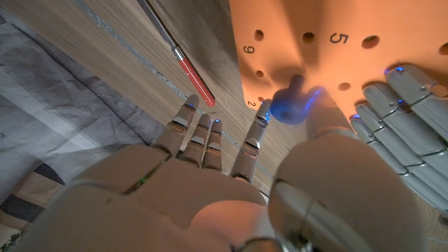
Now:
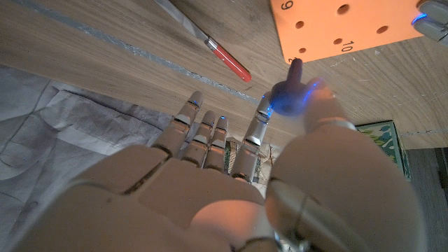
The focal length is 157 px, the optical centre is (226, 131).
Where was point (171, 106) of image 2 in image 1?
[135, 95]
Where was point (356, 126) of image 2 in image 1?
hidden
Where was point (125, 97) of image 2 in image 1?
[87, 65]
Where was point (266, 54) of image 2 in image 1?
[231, 89]
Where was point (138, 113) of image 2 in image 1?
[97, 88]
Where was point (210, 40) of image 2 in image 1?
[177, 49]
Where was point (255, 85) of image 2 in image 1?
[219, 112]
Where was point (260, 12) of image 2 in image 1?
[228, 47]
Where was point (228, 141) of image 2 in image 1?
hidden
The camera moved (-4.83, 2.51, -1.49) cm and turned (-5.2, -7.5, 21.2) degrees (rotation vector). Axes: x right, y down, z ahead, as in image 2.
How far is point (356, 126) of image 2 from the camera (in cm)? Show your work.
In image 1: hidden, so can't triangulate
Estimated depth ≈ 43.4 cm
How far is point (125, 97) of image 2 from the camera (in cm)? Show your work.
In image 1: (87, 65)
Lens distortion: small, but non-square pixels can throw off triangulation
Estimated depth ≈ 42.7 cm
